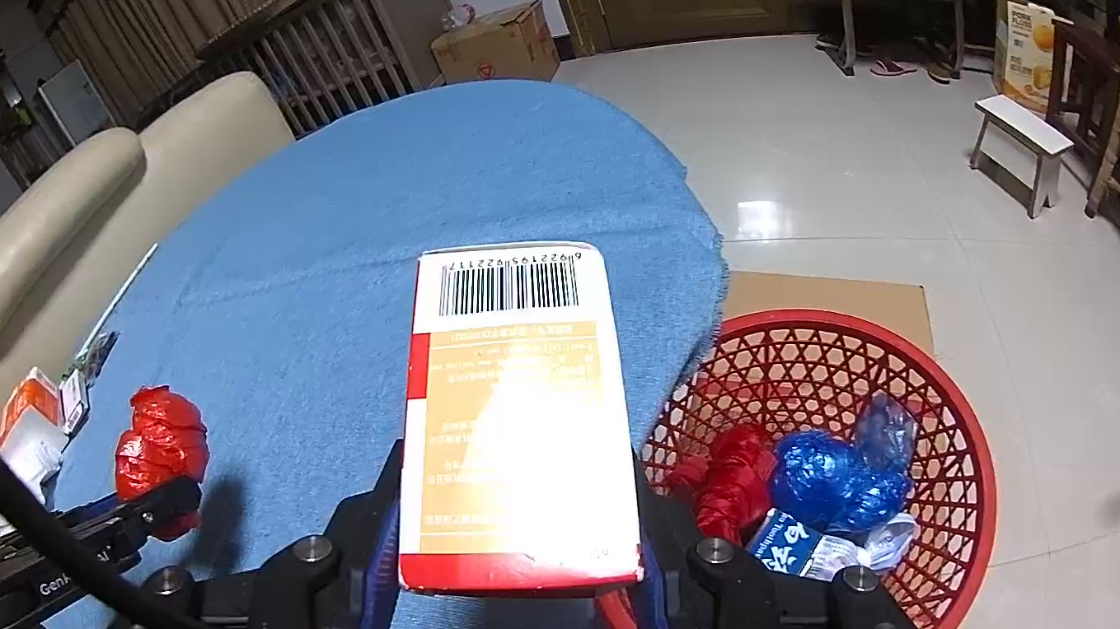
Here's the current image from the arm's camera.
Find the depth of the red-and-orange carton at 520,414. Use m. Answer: roughly 0.096 m
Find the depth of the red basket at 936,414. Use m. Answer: roughly 0.221 m
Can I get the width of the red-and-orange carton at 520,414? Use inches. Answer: roughly 1.7 in
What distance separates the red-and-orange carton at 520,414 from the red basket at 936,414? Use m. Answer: roughly 0.292 m
